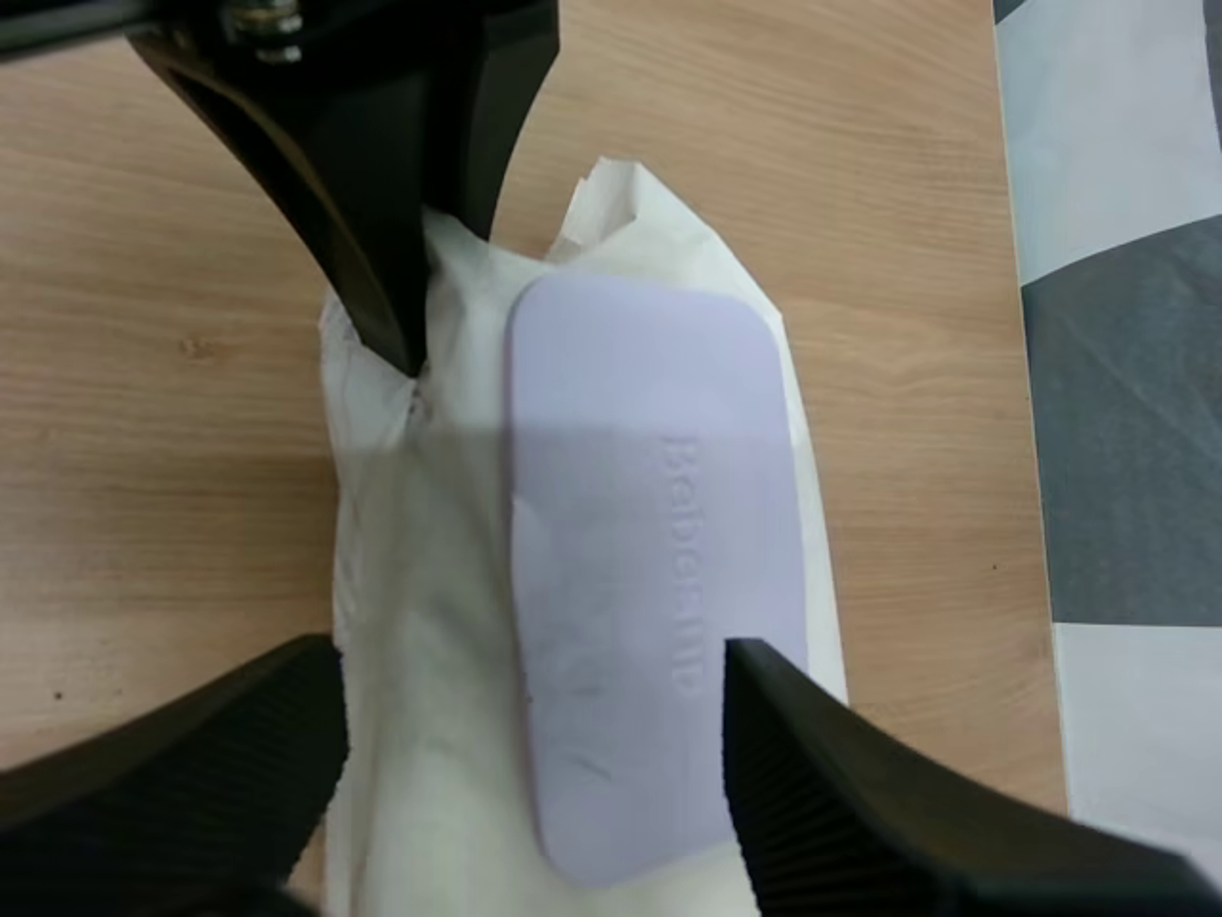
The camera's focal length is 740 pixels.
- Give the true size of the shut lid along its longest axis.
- 11.5 centimeters
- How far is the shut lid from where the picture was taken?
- 14.4 centimeters
